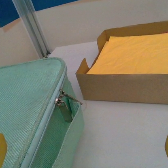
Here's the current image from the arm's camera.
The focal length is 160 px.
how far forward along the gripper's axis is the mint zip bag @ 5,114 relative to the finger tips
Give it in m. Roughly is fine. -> 0.07 m.
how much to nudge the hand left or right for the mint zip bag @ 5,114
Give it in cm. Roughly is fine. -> Left: 9 cm.
